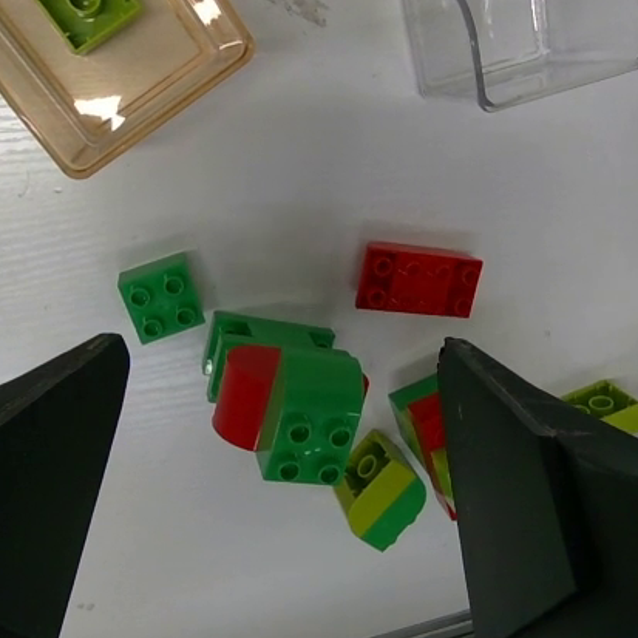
Compared to 10 millimetres, is the green brick seen at (x=161, y=297) wider?
Answer: yes
So how far away from us is the green brick seen at (x=161, y=297) in this picture (millimetres)? Reply in plain English.
Answer: Depth: 277 millimetres.
